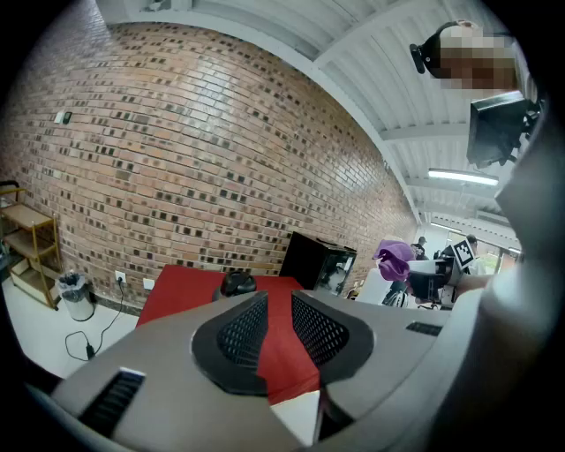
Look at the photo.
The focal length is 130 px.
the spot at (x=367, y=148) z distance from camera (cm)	143.7
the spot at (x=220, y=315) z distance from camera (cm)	6.5
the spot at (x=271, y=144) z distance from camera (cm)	90.2
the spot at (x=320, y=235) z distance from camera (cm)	133.2
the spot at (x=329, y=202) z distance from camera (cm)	128.9
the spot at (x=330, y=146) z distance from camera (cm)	114.6
